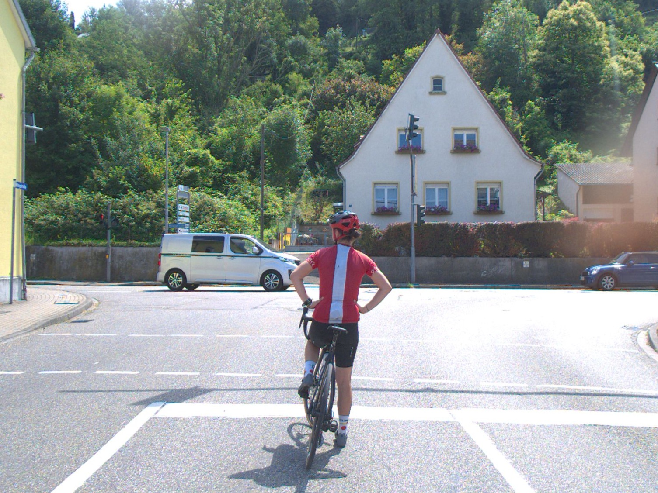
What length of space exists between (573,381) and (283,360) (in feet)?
11.4

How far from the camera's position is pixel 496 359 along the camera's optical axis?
930 cm

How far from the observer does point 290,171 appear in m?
56.6

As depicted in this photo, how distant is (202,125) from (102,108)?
19685 mm

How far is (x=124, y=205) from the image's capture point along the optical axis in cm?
3408

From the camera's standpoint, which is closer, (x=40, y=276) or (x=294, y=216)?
(x=40, y=276)

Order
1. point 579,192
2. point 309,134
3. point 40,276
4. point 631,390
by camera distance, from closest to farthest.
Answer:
point 631,390
point 40,276
point 579,192
point 309,134

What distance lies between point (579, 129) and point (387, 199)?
146ft

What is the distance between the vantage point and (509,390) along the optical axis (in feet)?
24.4

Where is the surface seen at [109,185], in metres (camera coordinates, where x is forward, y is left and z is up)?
(35.82, 11.17, 2.96)

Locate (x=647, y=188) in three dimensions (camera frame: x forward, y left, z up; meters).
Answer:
(42.04, -19.01, 3.30)

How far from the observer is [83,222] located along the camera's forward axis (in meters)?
33.9

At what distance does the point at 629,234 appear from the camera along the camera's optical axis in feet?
96.9

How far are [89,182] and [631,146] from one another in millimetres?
32920

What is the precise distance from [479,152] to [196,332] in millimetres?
26131

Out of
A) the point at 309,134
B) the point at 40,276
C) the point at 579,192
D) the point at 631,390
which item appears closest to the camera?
the point at 631,390

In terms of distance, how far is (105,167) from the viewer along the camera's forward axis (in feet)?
123

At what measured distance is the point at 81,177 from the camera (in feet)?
137

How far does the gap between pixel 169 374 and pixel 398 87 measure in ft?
95.8

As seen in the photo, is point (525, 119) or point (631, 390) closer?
point (631, 390)

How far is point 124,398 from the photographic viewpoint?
692 centimetres

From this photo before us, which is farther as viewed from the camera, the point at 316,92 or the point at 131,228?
the point at 316,92

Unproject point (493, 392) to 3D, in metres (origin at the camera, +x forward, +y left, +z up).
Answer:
(7.27, -1.69, -1.43)
